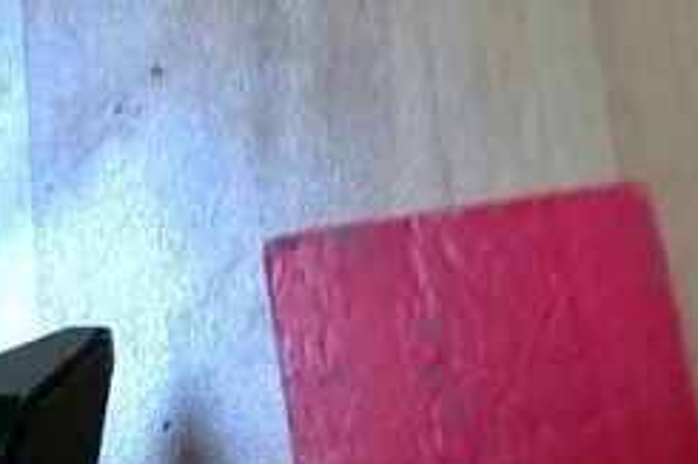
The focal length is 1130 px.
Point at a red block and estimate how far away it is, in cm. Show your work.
Pixel: (491, 399)
Endpoints: (292, 440), (692, 377)
Apparent size = √((692 − 292)² + (440 − 377)²) = 405 px
Physical size ≈ 3.9 cm
Depth = focal length × physical size / apparent size = 1130 × 3.9 / 405 = 10.9 cm
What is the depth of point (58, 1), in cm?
15.9
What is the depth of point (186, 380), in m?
0.147
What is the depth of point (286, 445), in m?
0.145
